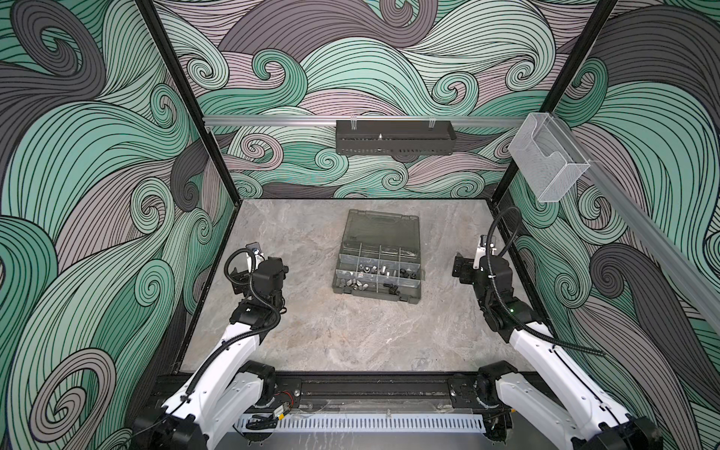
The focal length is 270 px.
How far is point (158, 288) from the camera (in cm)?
78.9
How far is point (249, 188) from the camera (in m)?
1.233
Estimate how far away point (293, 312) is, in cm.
91.6
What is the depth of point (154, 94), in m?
0.768
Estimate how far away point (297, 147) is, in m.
1.077
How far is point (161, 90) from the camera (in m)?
0.798
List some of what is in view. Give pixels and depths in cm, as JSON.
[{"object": "silver wing nut", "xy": [356, 284], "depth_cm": 95.5}, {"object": "black hex bolt", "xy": [393, 290], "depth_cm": 93.4}]
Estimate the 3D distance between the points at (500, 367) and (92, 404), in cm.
92.9
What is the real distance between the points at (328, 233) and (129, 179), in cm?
65.3
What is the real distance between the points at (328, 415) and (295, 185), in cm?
87.8
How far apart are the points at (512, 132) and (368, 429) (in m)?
1.087
